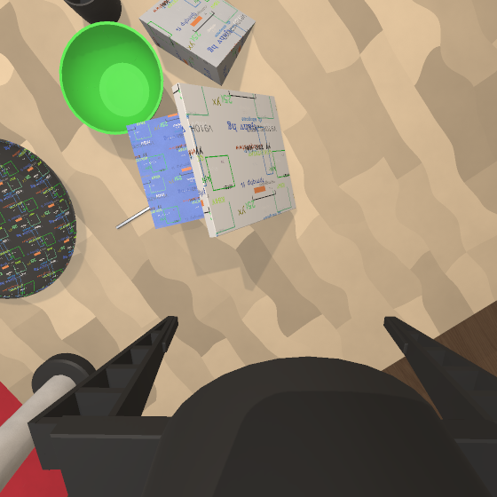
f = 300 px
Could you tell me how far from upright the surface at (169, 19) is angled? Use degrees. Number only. 55
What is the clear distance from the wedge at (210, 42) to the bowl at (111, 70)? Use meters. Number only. 0.008
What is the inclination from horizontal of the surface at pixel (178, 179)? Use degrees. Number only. 0
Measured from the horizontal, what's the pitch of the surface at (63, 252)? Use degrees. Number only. 24
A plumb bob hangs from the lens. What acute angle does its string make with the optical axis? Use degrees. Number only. 11
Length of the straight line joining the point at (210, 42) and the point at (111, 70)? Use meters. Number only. 0.134
